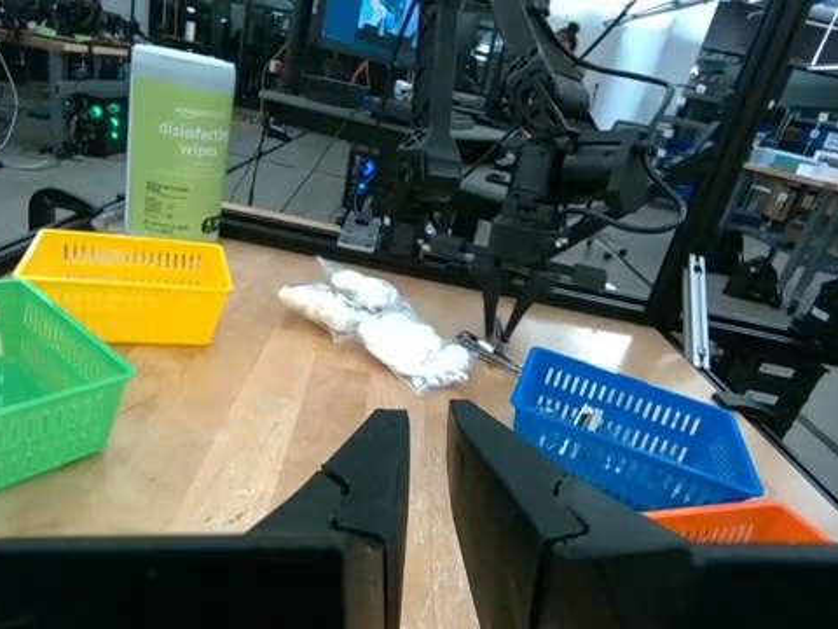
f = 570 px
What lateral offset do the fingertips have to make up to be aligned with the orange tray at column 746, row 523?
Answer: 20.1 centimeters right
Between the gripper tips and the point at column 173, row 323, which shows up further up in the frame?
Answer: the point at column 173, row 323
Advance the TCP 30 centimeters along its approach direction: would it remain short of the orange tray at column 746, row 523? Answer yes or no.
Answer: no
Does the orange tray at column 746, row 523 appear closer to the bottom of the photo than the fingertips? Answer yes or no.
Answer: yes
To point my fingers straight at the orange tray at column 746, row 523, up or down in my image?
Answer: down
